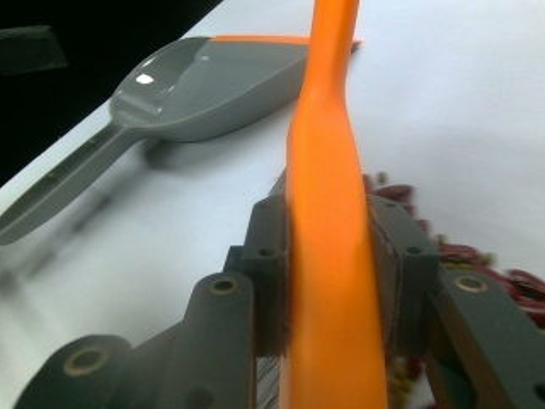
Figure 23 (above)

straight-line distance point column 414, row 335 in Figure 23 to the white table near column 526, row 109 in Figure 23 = 14 cm
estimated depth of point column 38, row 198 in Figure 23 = 23 cm
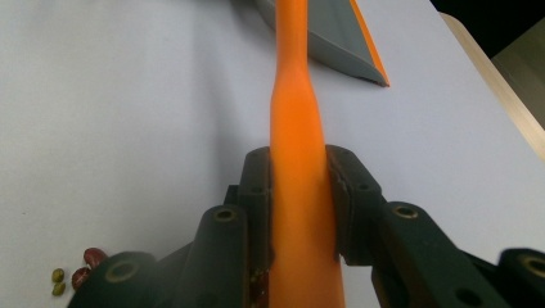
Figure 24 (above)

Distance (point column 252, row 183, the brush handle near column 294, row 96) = 4 cm
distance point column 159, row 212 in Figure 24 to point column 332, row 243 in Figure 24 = 10 cm
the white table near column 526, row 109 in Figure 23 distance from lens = 16 cm
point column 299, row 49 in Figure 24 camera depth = 11 cm
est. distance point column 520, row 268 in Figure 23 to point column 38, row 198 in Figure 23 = 25 cm
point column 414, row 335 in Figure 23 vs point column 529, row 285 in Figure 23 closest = Point column 414, row 335 in Figure 23
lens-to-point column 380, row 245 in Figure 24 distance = 7 cm
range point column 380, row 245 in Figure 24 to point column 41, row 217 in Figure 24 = 14 cm
